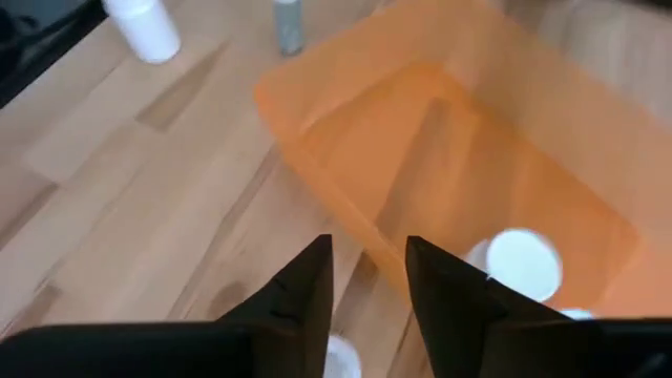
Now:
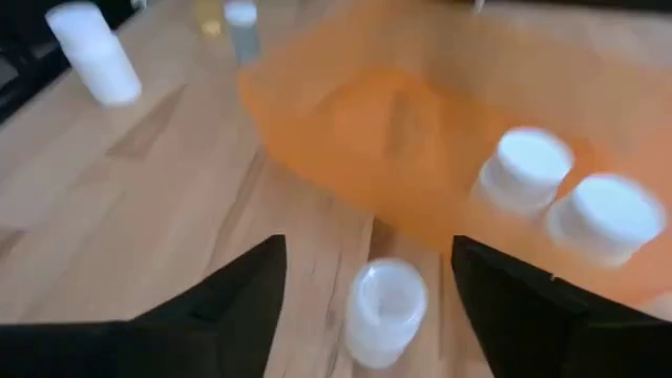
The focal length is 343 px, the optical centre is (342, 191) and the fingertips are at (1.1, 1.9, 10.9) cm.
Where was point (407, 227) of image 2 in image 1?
[389, 271]
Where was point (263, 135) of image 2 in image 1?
[276, 140]
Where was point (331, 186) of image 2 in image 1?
[331, 207]
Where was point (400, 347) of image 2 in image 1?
out of view
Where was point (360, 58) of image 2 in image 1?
[407, 53]
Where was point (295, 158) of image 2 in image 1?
[301, 172]
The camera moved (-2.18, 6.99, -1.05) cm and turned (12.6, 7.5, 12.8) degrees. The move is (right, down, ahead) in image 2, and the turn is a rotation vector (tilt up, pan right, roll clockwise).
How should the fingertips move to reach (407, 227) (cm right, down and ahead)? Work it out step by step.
Match in image 1: (389, 271)
Lens distortion: small
Without the rotation = (389, 271) rotated by (-12.6, -7.5, -12.8) degrees = (372, 345)
Shift in y = 345 - 227 = 118 px
Pixels from centre = 345 - 191 = 154 px
Depth = (focal length · move down - pixels from centre · move ahead) / shift = (343 · 6.99 - 154 · (-1.05)) / 118 = (2397.57 - (-161.7)) / 118 = 2559.27 / 118 = 21.7 cm
Right of the camera = (x - centre x) · depth / focal length = (407 - 342) · 21.7 / 343 = 4.1 cm
Down from the camera = (y - centre y) · depth / focal length = (227 - 191) · 21.7 / 343 = 2.3 cm
Offset = (right, down, depth) - fingertips = (4.1, 2.3, 21.7) - (1.1, 1.9, 10.9) = (3.0, 0.4, 10.8) cm
If I closed now, would that point be between the fingertips? no
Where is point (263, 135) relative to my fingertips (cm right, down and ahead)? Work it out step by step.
Match in image 1: (276, 140)
Lens distortion: small
Without the rotation = (276, 140) rotated by (-12.6, -7.5, -12.8) degrees = (227, 236)
Shift in y = 236 - 135 = 101 px
Pixels from centre = 236 - 191 = 45 px
Depth = (focal length · move down - pixels from centre · move ahead) / shift = (343 · 6.99 - 45 · (-1.05)) / 101 = (2397.57 - (-47.25)) / 101 = 2444.82 / 101 = 24.2 cm
Right of the camera = (x - centre x) · depth / focal length = (263 - 342) · 24.2 / 343 = -5.6 cm
Down from the camera = (y - centre y) · depth / focal length = (135 - 191) · 24.2 / 343 = -4.0 cm
Offset = (right, down, depth) - fingertips = (-5.6, -4.0, 24.2) - (1.1, 1.9, 10.9) = (-6.7, -5.9, 13.3) cm
If I closed now, would that point be between the fingertips? no
